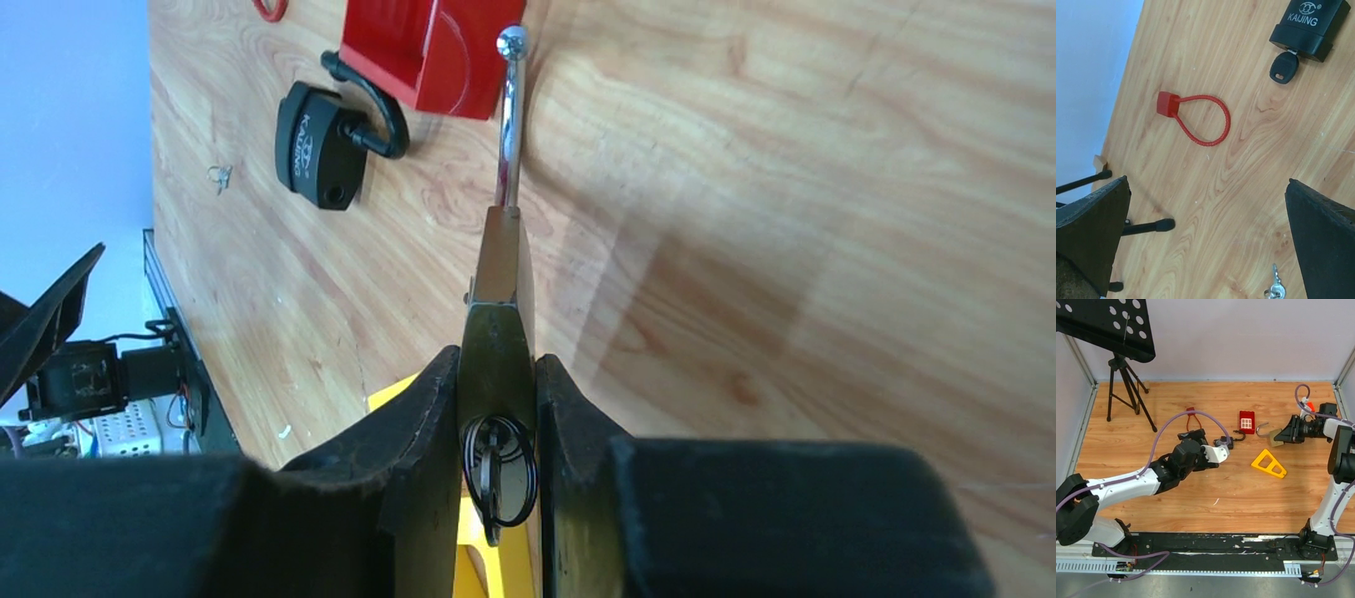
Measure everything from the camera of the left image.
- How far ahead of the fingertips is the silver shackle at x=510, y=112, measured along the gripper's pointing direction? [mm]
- Something like 80 millimetres.
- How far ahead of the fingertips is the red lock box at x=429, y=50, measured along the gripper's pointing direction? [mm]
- Something like 88 millimetres.
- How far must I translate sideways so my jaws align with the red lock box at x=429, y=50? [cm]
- Approximately 2.4 centimetres to the left.
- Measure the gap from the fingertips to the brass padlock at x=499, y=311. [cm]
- 3.9 centimetres from the fingertips.
